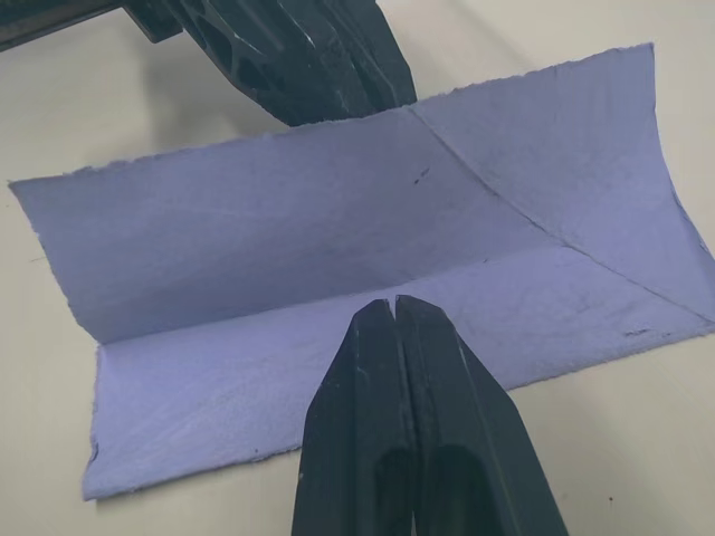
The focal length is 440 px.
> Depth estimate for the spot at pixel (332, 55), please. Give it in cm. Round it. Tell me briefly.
Around 8 cm.
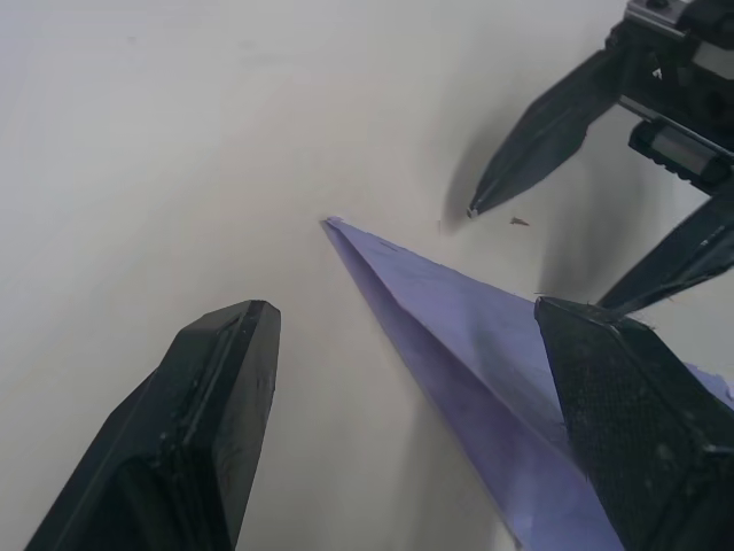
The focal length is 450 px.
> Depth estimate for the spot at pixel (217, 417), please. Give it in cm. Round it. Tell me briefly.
Around 6 cm.
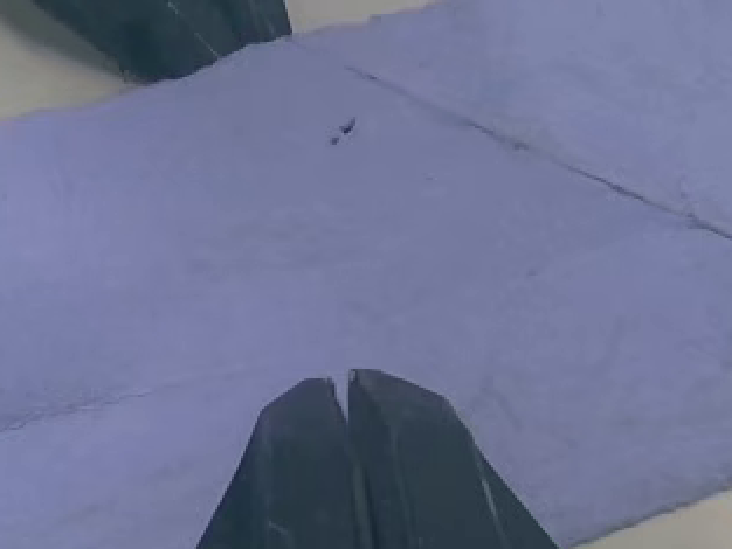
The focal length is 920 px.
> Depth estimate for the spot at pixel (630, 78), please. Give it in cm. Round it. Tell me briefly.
Around 13 cm.
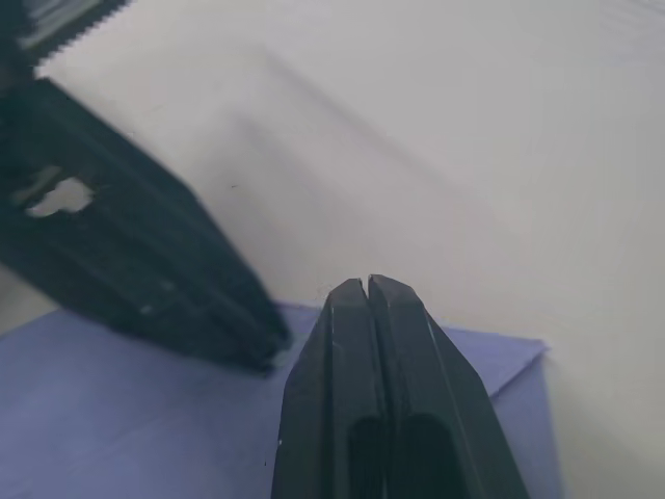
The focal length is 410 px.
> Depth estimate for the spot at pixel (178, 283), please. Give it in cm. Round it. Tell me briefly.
Around 8 cm.
